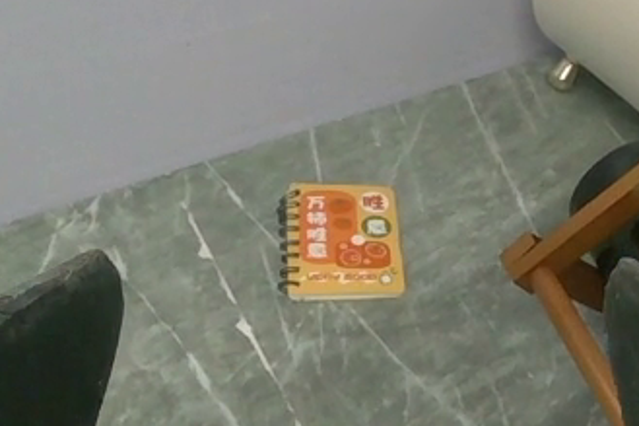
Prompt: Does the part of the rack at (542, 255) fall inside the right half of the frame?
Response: Yes

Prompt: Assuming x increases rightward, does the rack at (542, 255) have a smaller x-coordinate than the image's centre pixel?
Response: No

